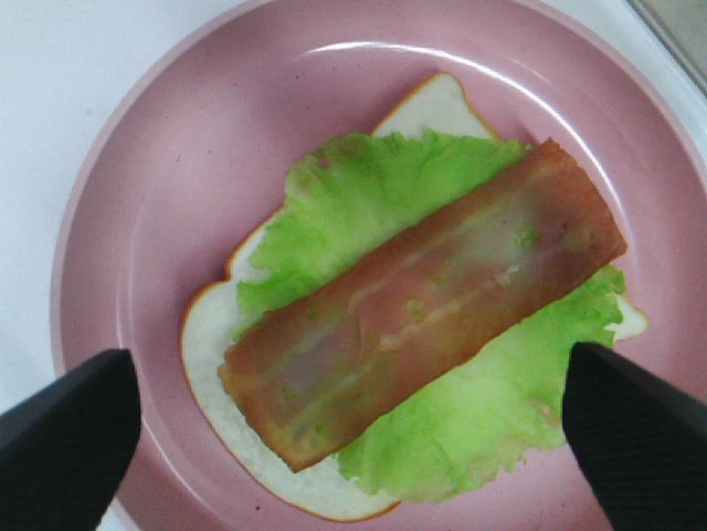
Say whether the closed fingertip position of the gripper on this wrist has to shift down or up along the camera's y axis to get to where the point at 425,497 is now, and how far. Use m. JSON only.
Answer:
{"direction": "down", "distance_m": 0.048}

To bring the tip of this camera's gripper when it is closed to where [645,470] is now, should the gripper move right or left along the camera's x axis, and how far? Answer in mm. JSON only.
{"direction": "right", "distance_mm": 50}

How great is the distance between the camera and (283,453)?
15.0 centimetres

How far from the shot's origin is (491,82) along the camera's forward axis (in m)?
0.19

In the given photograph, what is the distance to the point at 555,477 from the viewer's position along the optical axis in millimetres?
191

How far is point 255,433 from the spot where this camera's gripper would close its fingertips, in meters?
0.05

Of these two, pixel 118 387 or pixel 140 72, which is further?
pixel 140 72

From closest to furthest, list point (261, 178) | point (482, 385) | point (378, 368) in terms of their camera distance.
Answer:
point (378, 368), point (482, 385), point (261, 178)

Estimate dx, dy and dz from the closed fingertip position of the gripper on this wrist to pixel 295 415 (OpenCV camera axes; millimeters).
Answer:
(-16, 17, 32)

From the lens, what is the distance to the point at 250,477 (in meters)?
0.19

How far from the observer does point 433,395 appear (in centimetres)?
17.2

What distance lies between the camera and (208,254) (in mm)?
191

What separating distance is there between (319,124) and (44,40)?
4.11 inches

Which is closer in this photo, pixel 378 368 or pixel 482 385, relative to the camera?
pixel 378 368

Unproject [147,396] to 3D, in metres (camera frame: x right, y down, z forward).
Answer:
(-0.068, 0.051, 0.182)

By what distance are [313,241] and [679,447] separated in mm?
109

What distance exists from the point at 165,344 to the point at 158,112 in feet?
0.25

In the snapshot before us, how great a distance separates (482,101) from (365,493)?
13.6 centimetres

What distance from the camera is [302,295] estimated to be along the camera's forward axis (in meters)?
0.17

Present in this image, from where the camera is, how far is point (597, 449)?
10.9 cm

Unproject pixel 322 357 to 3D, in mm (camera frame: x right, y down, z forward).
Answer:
(-8, 33, 153)

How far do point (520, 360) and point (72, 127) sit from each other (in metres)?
0.17

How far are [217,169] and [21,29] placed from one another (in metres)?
0.09

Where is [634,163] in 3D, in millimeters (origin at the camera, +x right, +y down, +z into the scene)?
(96, -27, 187)

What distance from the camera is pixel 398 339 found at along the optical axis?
150 mm

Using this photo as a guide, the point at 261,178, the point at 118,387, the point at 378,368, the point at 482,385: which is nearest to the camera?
the point at 118,387

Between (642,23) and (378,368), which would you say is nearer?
(378,368)
